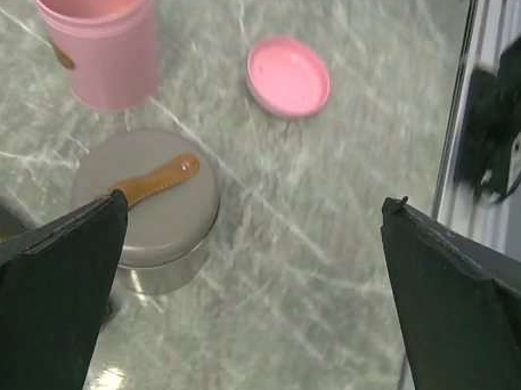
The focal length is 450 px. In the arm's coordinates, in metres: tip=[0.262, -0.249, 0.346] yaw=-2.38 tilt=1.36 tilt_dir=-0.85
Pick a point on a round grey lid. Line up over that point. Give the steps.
Round grey lid: at (170, 224)
Spot straight below the gripper: (213, 322)
Offset right in the picture: about -0.040 m
Offset up in the picture: about 0.046 m
Picture right, in the arm's axes = (cos(yaw), sin(yaw)) = (cos(-2.38), sin(-2.38)) = (-0.724, -0.690)
Picture up, in the arm's axes = (-sin(yaw), cos(yaw)) = (0.690, -0.724)
Move = offset right * picture right + offset up * picture up = -0.040 * (-0.724, -0.690) + 0.046 * (0.690, -0.724) = (0.061, -0.006) m
Goal = tip + move = (0.262, -0.249) + (0.061, -0.006) = (0.323, -0.255) m
Length of the move = sqrt(0.061^2 + (-0.006)^2) = 0.061 m
Lined up before the move (within 0.02 m)? 0.061 >= 0.02, so no
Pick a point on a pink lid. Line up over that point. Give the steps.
Pink lid: at (289, 82)
Spot straight below the gripper: (213, 322)
Offset right in the picture: about 0.076 m
Offset up in the picture: about 0.293 m
Picture right, in the arm's axes = (cos(yaw), sin(yaw)) = (cos(-2.38), sin(-2.38)) = (-0.724, -0.690)
Picture up, in the arm's axes = (-sin(yaw), cos(yaw)) = (0.690, -0.724)
Move = offset right * picture right + offset up * picture up = 0.076 * (-0.724, -0.690) + 0.293 * (0.690, -0.724) = (0.147, -0.265) m
Goal = tip + move = (0.262, -0.249) + (0.147, -0.265) = (0.409, -0.514) m
Length of the move = sqrt(0.147^2 + (-0.265)^2) = 0.303 m
Lined up before the move (within 0.02 m)? 0.303 >= 0.02, so no
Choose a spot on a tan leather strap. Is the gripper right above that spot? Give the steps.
Tan leather strap: at (182, 168)
Spot straight below the gripper: (213, 322)
Offset right in the picture: about -0.035 m
Offset up in the picture: about 0.088 m
Picture right, in the arm's axes = (cos(yaw), sin(yaw)) = (cos(-2.38), sin(-2.38)) = (-0.724, -0.690)
Picture up, in the arm's axes = (-sin(yaw), cos(yaw)) = (0.690, -0.724)
Move = offset right * picture right + offset up * picture up = -0.035 * (-0.724, -0.690) + 0.088 * (0.690, -0.724) = (0.086, -0.040) m
Goal = tip + move = (0.262, -0.249) + (0.086, -0.040) = (0.348, -0.289) m
Length of the move = sqrt(0.086^2 + (-0.040)^2) = 0.095 m
Lined up (within 0.02 m)? 0.095 >= 0.02, so no
